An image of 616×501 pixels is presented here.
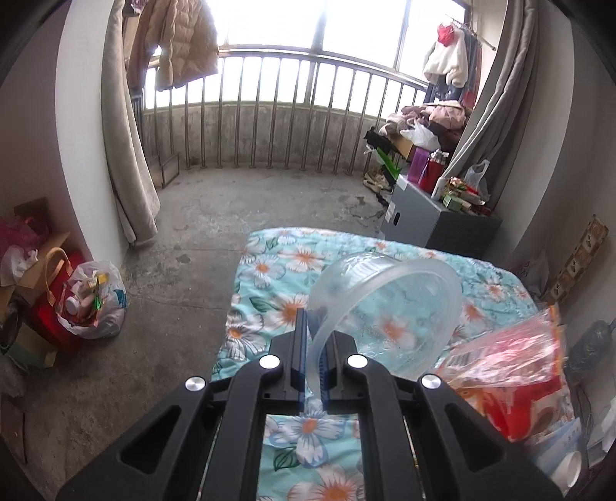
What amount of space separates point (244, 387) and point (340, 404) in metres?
0.031

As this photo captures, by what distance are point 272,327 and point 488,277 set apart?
43.4cm

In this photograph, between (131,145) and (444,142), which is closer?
(131,145)

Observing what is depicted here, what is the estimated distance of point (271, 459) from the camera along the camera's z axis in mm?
143

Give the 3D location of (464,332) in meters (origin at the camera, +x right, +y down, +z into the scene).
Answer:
(0.223, 0.104, 0.274)

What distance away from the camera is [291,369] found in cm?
7.7

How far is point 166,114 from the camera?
144.7 cm

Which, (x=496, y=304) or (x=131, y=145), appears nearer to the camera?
(x=496, y=304)

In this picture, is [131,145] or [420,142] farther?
[420,142]

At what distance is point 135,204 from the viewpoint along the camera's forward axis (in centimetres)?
87.4

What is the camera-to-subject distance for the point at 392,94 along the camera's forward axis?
160.0 centimetres

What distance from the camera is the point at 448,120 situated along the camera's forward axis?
111.3 centimetres

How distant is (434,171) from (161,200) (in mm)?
1629

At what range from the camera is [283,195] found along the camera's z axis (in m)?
1.586

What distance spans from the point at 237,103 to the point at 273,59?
471 millimetres

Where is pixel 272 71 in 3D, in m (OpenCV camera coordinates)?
(-0.277, -1.460, 1.403)

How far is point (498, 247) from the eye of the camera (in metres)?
1.081
